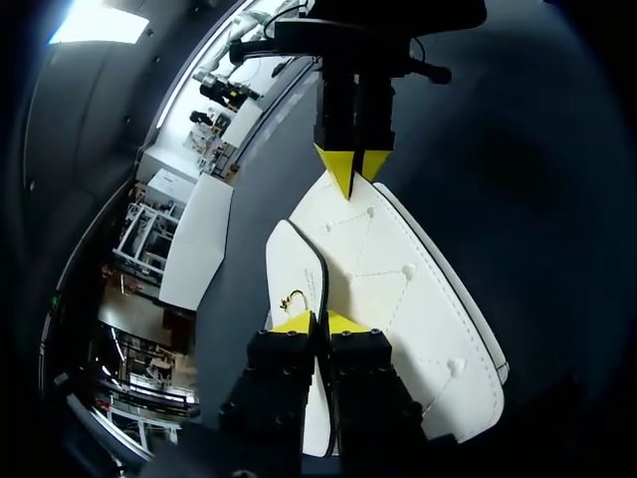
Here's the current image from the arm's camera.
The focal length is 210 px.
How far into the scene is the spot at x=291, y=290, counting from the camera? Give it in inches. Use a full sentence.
From the viewpoint of this photo, the spot at x=291, y=290 is 6 inches away.
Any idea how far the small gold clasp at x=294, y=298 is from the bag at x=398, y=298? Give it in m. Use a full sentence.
The small gold clasp at x=294, y=298 and the bag at x=398, y=298 are 0.08 metres apart.
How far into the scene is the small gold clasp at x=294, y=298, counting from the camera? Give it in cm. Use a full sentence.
Along the camera's viewing axis, the small gold clasp at x=294, y=298 is 15 centimetres out.
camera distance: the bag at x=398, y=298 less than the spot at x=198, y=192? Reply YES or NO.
YES
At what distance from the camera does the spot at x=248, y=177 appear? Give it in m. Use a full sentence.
The distance between the lens and the spot at x=248, y=177 is 0.65 metres.
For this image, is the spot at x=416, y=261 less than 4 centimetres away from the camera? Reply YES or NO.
NO
